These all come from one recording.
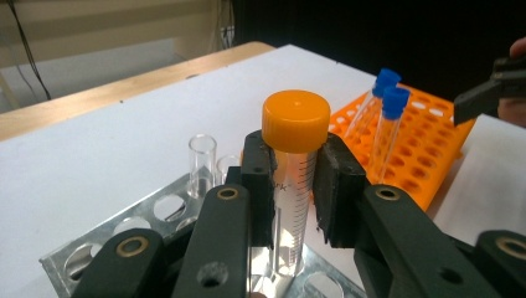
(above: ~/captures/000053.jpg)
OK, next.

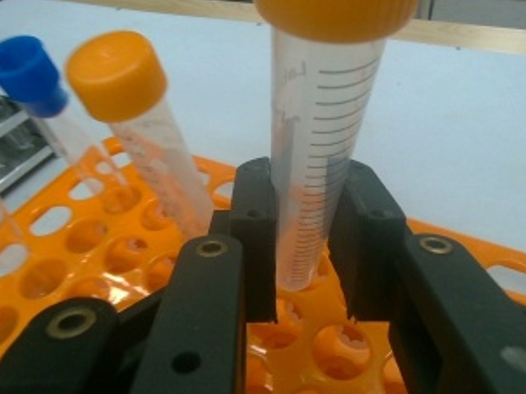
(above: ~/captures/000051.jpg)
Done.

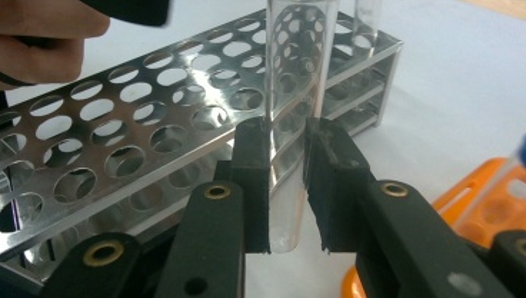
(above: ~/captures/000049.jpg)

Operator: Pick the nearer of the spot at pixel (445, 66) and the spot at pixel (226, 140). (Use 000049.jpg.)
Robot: spot at pixel (226, 140)
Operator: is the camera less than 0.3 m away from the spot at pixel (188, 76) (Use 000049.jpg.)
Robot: Yep
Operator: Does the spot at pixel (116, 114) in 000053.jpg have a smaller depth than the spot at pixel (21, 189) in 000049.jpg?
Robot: Nope
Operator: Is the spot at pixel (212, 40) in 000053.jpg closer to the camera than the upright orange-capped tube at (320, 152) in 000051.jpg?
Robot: Nope
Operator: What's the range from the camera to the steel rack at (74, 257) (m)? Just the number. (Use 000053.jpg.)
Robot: 0.132
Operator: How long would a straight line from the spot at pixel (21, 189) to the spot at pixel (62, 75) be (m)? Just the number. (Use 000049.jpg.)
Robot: 0.057
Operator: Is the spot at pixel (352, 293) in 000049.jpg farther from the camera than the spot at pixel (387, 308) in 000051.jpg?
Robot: Yep
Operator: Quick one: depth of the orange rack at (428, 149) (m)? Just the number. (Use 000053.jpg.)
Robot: 0.271
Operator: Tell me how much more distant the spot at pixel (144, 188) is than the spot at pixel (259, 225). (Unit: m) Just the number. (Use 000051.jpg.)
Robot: 0.109
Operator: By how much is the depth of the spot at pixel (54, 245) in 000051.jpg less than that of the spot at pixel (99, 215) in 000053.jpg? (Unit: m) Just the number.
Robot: 0.075
